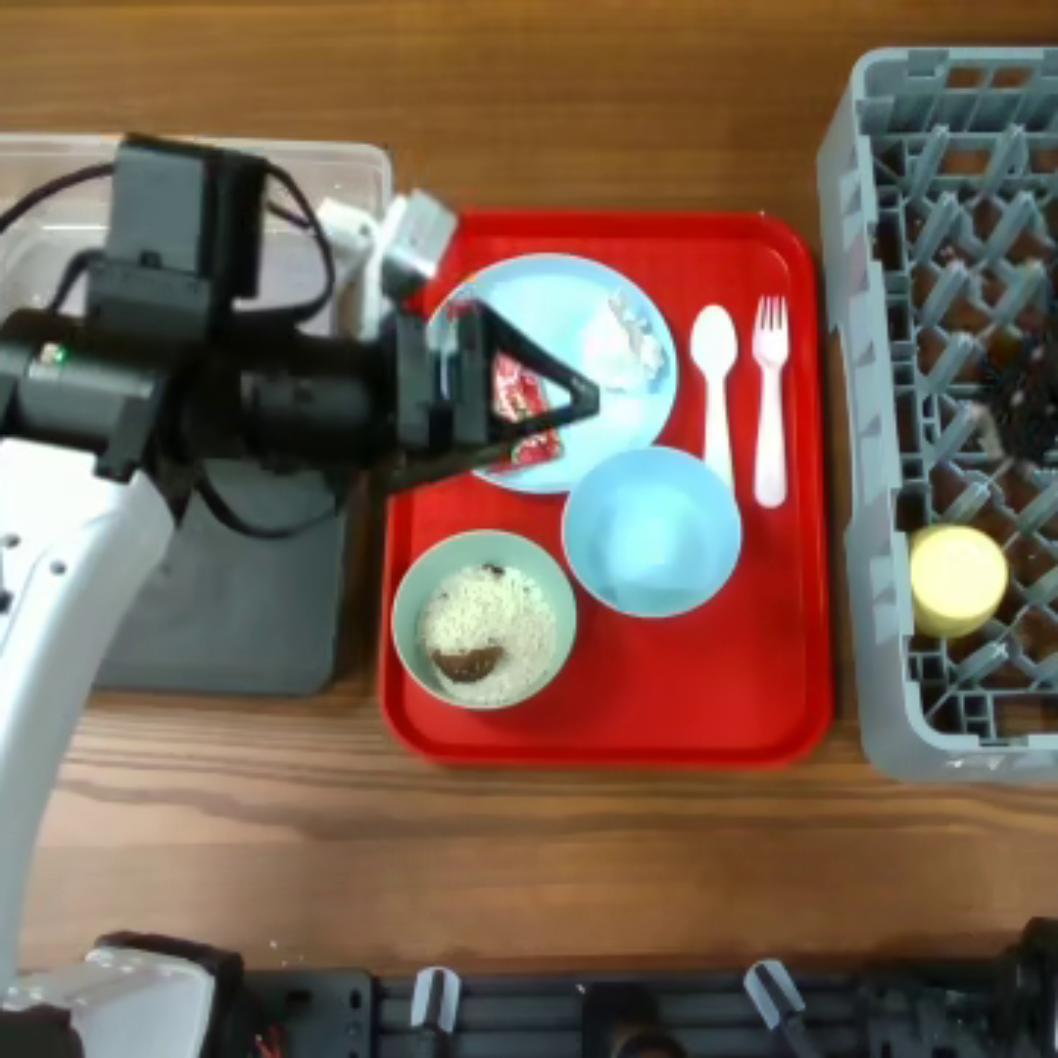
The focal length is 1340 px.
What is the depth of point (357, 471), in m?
0.611
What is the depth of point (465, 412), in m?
0.562
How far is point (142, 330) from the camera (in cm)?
48.9
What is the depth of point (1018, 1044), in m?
0.732
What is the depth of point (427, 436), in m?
0.576
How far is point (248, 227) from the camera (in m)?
0.550
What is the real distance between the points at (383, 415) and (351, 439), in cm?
1.9
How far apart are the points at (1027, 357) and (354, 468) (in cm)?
31.4
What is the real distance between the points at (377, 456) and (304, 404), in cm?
3.9
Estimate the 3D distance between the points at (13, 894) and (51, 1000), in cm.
11.1
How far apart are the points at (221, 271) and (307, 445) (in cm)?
8.3
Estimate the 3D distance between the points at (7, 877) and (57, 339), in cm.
18.7
